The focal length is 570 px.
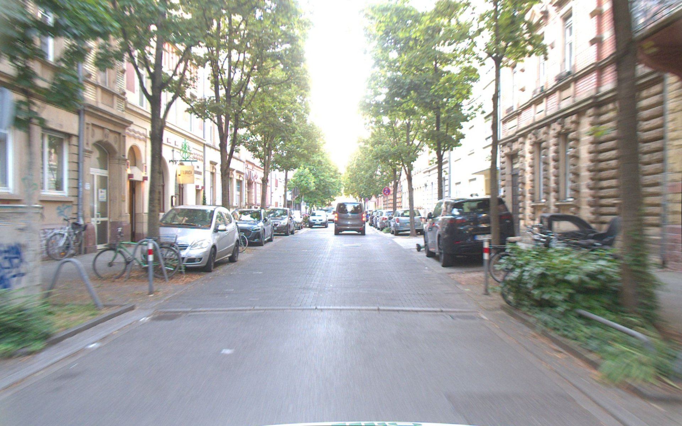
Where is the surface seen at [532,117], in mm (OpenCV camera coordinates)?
(6831, -3227, 21109)

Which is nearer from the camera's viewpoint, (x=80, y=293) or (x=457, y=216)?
(x=80, y=293)

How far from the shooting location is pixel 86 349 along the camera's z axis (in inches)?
269

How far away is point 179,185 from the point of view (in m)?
28.4

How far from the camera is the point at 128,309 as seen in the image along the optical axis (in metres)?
9.28

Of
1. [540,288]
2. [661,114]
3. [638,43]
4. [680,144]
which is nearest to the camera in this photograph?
[638,43]

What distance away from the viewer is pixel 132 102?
21.4m

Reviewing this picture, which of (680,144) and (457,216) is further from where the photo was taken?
(457,216)

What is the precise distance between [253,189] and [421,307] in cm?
3973

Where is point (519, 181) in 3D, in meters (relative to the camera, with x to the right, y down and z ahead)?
(6.69, -1.05, 22.17)

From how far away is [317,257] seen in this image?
721 inches

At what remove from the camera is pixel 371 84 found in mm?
20585

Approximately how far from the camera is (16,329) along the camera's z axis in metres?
6.33

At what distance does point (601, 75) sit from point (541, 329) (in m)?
10.7

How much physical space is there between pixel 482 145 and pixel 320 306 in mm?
21581

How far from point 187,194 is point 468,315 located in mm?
22488

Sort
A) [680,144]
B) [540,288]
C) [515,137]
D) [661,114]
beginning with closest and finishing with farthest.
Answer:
[540,288]
[680,144]
[661,114]
[515,137]

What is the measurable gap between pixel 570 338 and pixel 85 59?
7.34 m

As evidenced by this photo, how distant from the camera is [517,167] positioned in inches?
959

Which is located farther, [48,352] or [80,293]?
[80,293]

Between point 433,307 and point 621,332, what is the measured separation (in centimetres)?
386

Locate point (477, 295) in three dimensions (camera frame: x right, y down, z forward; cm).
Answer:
(242, 152, 1060)

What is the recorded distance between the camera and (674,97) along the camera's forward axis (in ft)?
39.6
